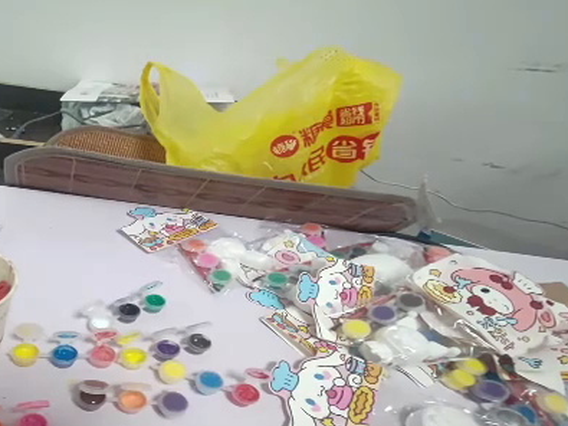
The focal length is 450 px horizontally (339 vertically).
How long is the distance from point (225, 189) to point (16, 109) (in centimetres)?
58.8

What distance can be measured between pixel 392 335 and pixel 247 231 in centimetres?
18.5

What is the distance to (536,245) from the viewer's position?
5.048 ft

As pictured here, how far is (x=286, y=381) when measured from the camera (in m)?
0.32

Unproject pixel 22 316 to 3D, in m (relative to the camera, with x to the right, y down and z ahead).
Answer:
(-0.183, 0.096, 0.281)

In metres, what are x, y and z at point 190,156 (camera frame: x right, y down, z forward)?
(-0.114, -0.094, 0.580)

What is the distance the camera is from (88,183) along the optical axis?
16.93 inches

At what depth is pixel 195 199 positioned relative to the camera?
47.7cm

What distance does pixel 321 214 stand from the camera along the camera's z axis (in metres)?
0.54

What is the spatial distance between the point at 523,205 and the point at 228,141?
1043mm

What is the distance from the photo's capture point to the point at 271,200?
494 mm

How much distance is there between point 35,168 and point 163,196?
0.14 metres

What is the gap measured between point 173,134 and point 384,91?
10.09 inches

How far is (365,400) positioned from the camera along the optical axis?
332 mm

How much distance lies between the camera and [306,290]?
0.40 m

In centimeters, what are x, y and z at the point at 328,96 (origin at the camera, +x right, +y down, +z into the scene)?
(4.1, -18.0, 63.2)

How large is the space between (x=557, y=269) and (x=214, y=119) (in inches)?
16.59

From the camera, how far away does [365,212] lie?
0.53 meters
